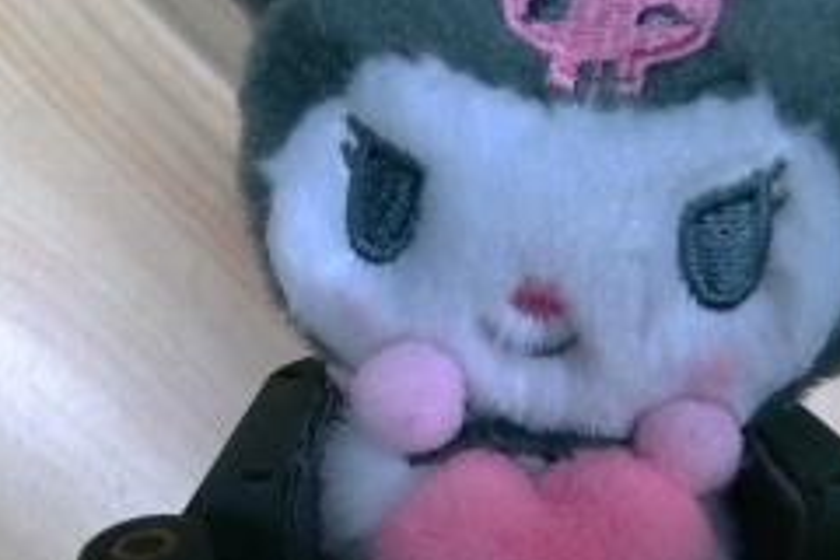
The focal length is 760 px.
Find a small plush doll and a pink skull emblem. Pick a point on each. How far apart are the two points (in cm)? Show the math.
Small plush doll: pixel (589, 166), depth ~ 6.5 cm
Pink skull emblem: pixel (624, 19), depth ~ 6.2 cm
Gap across the image ~ 1.1 cm
Depth gap = 6.5 - 6.2 = 0.3 cm
Total distance = sqrt(gap across the image**2 + depth gap**2) = sqrt(1.1**2 + 0.3**2) = 1.1 cm
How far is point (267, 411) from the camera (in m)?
0.09
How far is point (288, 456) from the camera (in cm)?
7.6
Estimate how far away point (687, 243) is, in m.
0.07
